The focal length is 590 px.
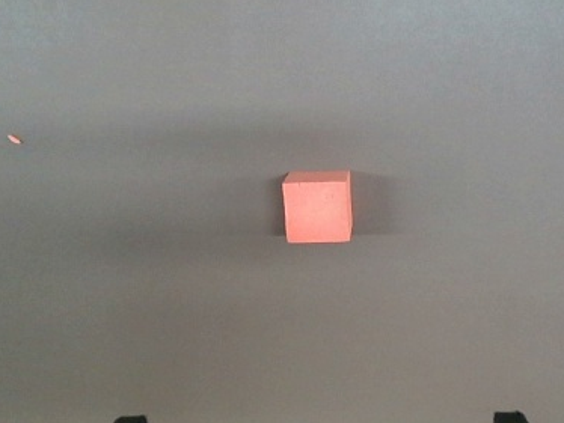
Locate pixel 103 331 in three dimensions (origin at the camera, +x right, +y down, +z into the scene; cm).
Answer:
(-20.1, 13.8, 69.9)

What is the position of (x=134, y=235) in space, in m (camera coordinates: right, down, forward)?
(-0.157, 0.026, 0.660)

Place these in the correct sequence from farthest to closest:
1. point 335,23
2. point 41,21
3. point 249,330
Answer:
point 249,330, point 41,21, point 335,23

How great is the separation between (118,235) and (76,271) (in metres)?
0.068

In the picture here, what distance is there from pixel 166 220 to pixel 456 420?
40.2 cm

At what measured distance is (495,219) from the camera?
589 mm

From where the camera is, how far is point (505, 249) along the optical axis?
1.956 ft

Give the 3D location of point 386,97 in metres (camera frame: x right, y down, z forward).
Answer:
(0.105, -0.114, 0.574)

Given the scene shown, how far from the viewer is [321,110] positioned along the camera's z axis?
589 mm

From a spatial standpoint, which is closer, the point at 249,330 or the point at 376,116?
the point at 376,116

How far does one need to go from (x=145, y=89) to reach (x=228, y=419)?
390 millimetres

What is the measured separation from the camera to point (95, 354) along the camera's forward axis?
0.709 meters

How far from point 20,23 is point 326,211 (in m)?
0.358

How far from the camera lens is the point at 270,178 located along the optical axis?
61.7 centimetres

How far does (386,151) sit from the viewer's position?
1.933 feet

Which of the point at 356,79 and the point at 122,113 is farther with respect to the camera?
the point at 122,113

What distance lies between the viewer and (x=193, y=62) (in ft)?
1.957

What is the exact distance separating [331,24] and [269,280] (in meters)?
0.278

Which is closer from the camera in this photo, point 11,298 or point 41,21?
point 41,21

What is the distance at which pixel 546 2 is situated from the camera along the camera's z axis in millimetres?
524

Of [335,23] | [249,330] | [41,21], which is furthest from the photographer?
[249,330]

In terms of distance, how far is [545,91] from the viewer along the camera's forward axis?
0.546 m

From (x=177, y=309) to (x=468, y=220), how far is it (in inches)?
13.26
